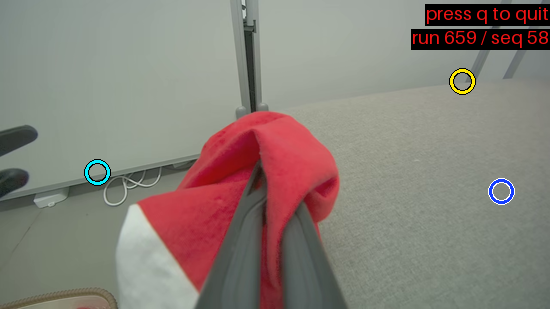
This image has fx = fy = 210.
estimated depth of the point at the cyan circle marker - 70cm
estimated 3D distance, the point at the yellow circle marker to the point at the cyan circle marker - 162cm
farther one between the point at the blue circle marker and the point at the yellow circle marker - the point at the yellow circle marker
